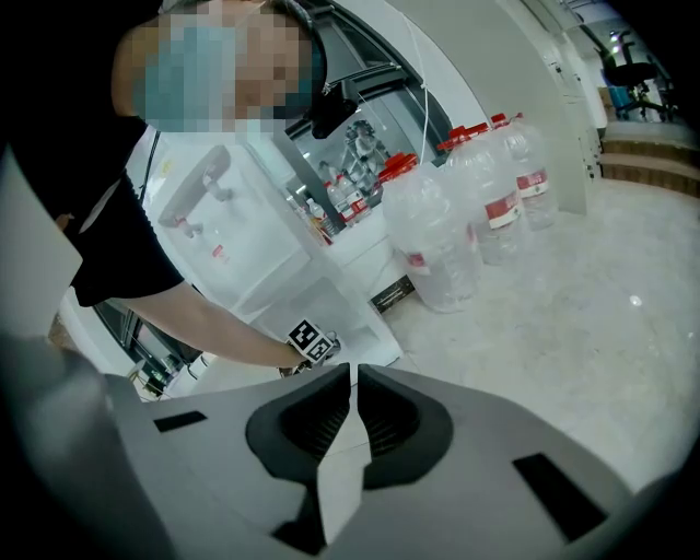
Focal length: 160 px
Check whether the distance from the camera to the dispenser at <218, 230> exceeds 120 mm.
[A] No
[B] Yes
[B] Yes
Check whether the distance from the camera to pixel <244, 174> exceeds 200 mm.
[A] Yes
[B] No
[A] Yes
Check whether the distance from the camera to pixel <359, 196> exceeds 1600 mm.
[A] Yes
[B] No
[B] No
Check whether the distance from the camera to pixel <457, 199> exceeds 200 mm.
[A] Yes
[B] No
[A] Yes
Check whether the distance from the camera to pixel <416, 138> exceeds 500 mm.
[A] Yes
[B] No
[A] Yes
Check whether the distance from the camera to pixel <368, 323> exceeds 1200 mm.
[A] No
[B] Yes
[A] No
